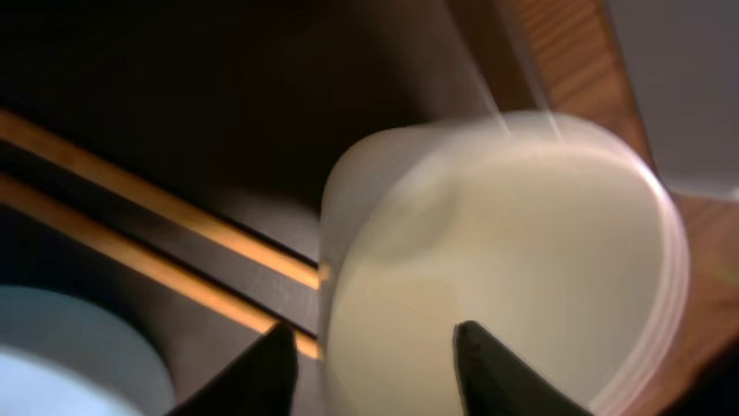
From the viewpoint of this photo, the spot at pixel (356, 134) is 13.5 cm away.
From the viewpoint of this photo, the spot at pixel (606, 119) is 16.5 cm away.
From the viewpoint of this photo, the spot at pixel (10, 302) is 11.6 cm away.
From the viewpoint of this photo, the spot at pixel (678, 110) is 15.5 cm away.
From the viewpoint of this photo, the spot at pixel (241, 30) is 11.8 cm away.
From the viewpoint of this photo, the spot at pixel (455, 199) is 15.0 cm away.
